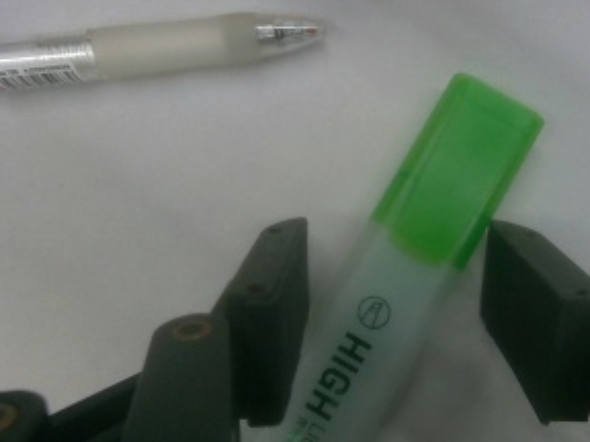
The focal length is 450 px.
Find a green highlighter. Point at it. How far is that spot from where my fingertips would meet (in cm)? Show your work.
Where the fingertips would meet: pixel (390, 255), depth ≈ 11.2 cm
Green highlighter: pixel (470, 152), depth ≈ 9.5 cm
Forward = object depth - fingertip depth = 9.5 - 11.2 = -1.7 cm
Right of the fingertips ≈ 1.6 cm
Down from the fingertips ≈ -2.3 cm
Distance = sqrt(forward^2 + right^2 + down^2) = sqrt((-1.7)^2 + 1.6^2 + (-2.3)^2) = 3.3 cm
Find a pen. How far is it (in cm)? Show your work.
Position in the image: (146, 50)
Edges: (120, 28), (124, 77)
Size in pixels = sqrt((124 - 120)^2 + (77 - 28)^2) = 49 px
True size ≈ 1.1 cm
Depth = focal length * true size / size in pixels = 450 * 1.1 / 49 = 10.1 cm
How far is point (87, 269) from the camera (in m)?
0.109
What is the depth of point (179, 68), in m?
0.106
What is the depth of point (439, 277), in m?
0.094
